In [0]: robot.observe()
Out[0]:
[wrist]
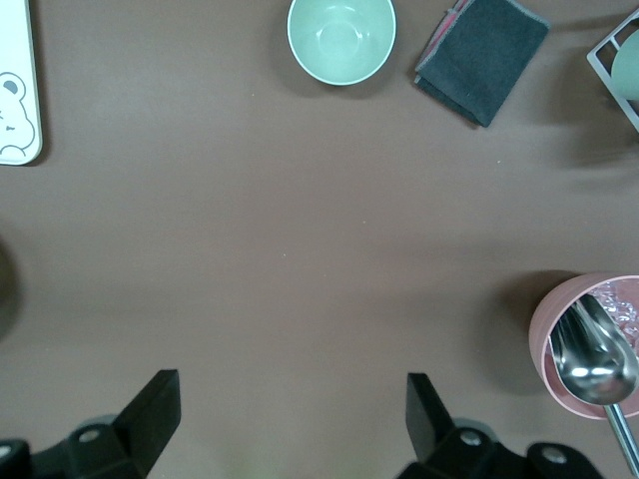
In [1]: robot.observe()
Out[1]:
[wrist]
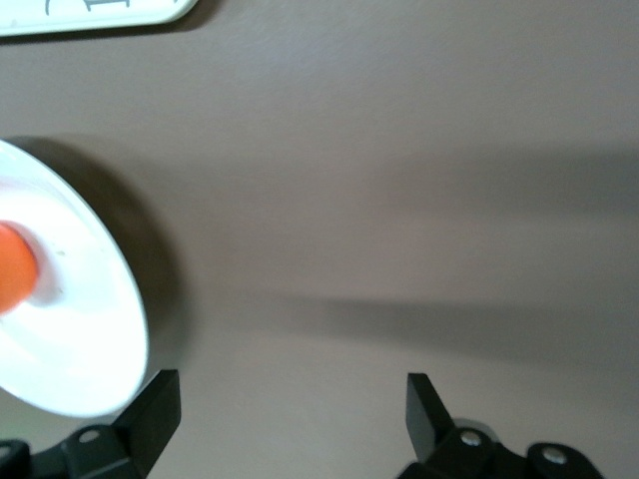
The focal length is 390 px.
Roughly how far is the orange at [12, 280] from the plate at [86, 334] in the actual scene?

6.5 cm

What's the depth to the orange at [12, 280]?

27.4 cm

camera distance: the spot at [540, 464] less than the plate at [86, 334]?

Yes

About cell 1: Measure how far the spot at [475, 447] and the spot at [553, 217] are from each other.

13.4 cm

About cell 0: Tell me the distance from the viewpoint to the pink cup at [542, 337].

48.6 cm

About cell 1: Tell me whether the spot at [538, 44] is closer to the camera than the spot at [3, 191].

Yes

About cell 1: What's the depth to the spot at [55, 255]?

28.4 cm

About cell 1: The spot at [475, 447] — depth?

10.0 cm

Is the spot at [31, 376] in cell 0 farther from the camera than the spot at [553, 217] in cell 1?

Yes

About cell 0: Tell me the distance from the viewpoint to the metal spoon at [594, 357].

50.4 cm

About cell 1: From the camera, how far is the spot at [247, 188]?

23.2 cm

